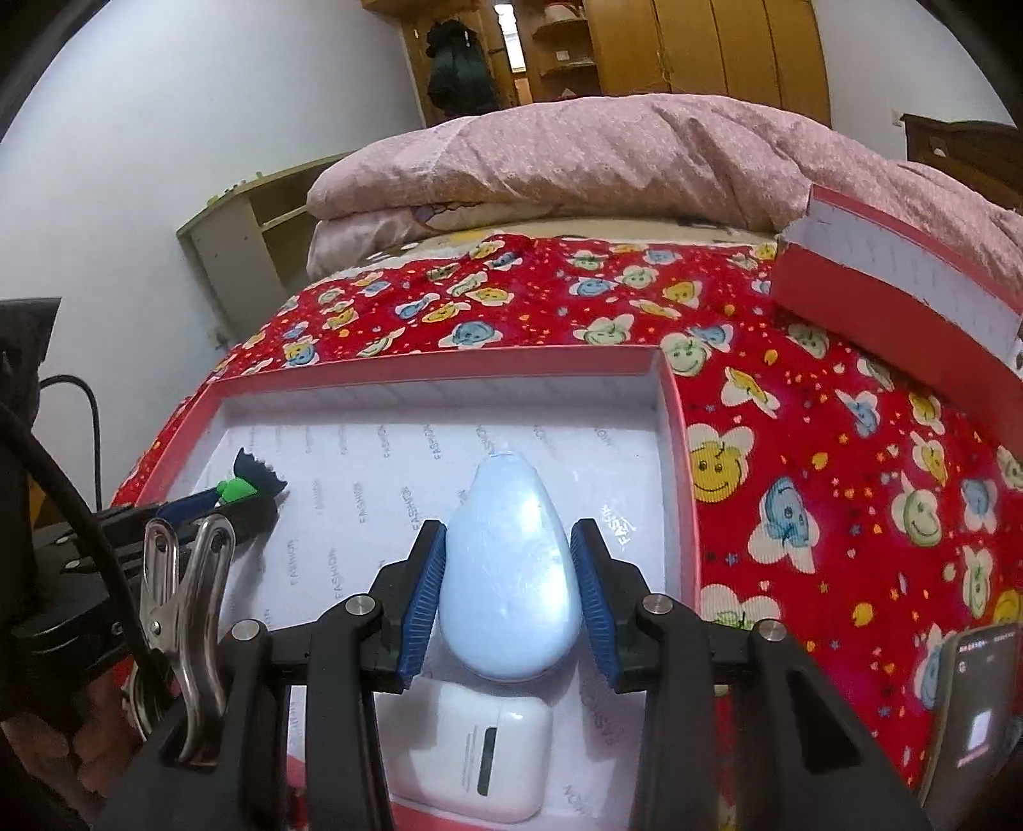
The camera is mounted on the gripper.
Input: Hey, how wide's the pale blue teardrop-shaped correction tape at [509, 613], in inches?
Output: Around 1.4 inches.
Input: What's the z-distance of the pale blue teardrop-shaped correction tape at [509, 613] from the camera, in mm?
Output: Around 93 millimeters.
